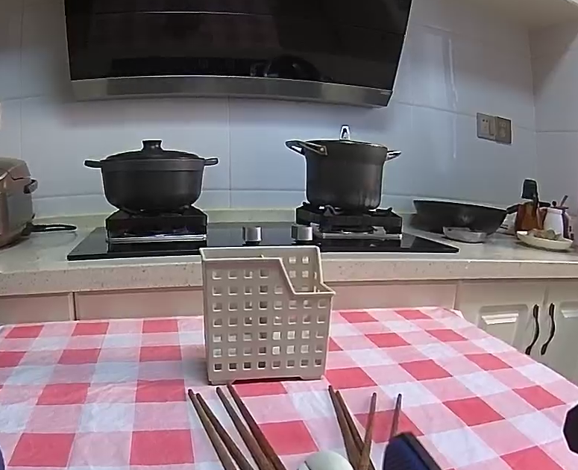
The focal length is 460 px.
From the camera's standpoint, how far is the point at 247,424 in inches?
16.47

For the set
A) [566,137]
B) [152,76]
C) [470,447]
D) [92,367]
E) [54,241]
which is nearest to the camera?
[470,447]

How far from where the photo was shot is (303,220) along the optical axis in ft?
3.78

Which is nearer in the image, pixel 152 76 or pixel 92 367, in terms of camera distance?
pixel 92 367

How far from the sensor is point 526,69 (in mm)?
1600

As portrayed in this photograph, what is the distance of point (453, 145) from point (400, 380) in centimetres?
120.2

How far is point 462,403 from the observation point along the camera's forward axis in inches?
18.93

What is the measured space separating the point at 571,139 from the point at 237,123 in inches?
47.85

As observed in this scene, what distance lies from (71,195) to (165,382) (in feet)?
2.95

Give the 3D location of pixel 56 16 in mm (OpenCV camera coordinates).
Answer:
(-633, -678, 1126)

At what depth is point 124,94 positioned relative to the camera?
1142 mm

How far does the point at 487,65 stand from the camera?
5.069ft

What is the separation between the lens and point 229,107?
4.299ft

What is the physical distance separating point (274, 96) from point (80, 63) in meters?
0.53

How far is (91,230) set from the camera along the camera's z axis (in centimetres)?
112.6

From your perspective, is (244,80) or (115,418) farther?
(244,80)

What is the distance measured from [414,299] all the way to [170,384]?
53.7 cm

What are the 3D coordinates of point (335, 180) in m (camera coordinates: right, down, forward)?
(0.108, -0.125, 1.059)

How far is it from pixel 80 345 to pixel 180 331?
0.507ft

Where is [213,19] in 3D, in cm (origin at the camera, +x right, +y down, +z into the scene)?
(-16.4, -55.7, 107.9)

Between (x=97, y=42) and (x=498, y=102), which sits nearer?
(x=97, y=42)

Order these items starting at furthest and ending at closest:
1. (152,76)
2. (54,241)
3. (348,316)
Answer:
(152,76) → (54,241) → (348,316)

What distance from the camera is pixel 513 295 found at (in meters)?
0.97
